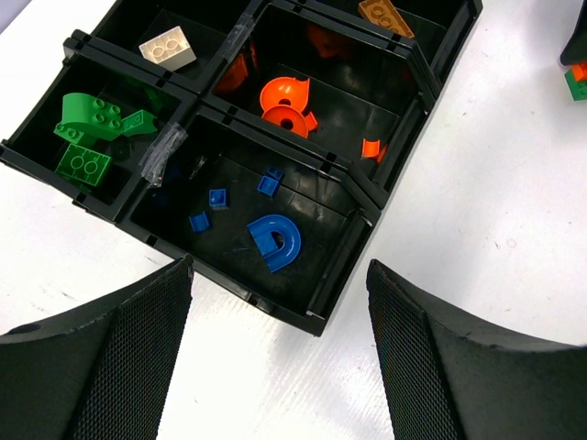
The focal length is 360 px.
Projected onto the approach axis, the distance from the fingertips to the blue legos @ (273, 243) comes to 11 cm.
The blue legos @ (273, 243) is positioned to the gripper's left.
